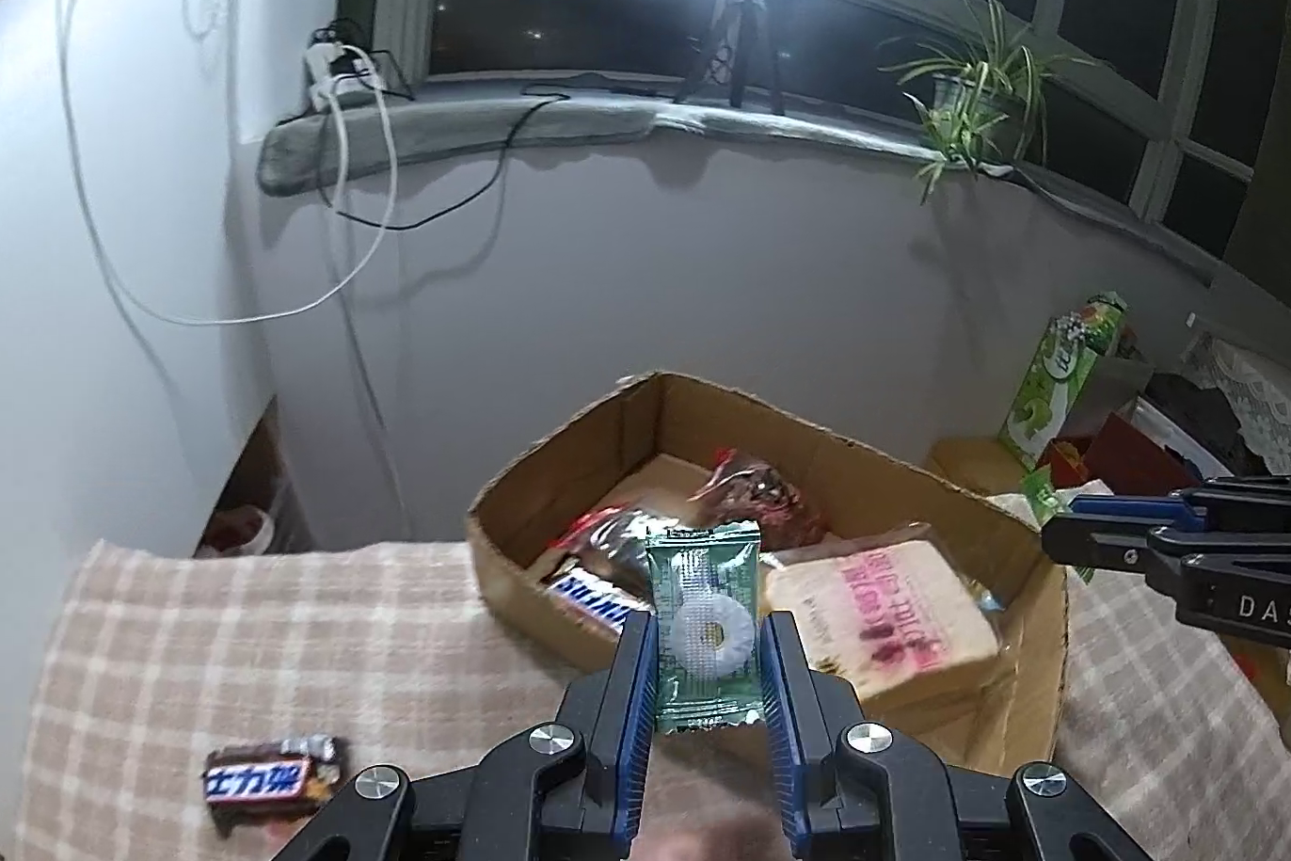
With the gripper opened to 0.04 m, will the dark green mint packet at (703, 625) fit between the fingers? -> yes
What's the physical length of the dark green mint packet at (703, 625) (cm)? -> ~4.4 cm
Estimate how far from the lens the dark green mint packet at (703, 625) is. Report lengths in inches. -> ~4.6 in
